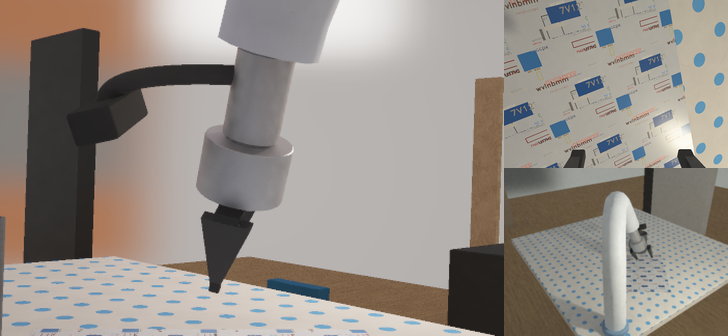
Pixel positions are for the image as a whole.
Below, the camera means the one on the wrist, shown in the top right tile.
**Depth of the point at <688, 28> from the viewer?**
196 mm

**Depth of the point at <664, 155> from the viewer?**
225 mm

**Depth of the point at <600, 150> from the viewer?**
193 mm

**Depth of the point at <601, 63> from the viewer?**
172 mm

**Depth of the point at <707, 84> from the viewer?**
223 mm

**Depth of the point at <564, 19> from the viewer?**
153 mm

